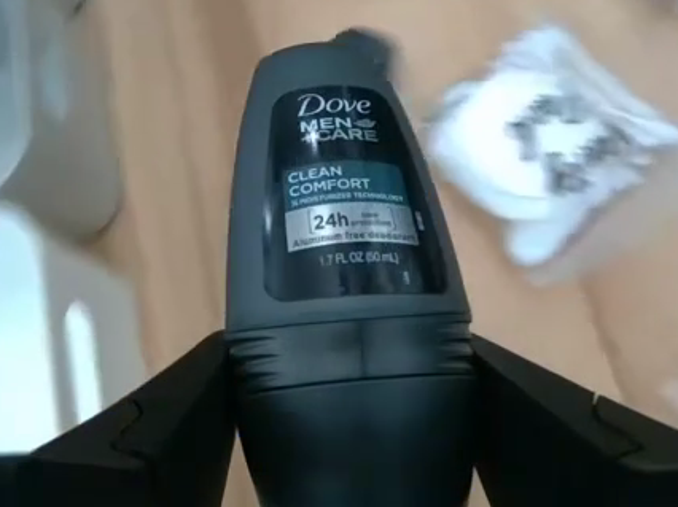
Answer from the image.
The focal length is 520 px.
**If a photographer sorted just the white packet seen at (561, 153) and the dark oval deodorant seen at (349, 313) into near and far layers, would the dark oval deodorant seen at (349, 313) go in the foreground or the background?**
the foreground

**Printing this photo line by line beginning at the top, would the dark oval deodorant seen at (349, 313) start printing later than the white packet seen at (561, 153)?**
yes

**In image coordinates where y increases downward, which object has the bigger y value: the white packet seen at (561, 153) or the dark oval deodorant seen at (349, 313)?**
the dark oval deodorant

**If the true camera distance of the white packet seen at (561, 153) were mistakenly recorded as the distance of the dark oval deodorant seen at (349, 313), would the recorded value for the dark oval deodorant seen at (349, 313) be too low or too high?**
too high

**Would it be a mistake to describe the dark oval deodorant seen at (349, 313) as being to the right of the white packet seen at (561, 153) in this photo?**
yes

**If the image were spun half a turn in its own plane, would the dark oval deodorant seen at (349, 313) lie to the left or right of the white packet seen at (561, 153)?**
right

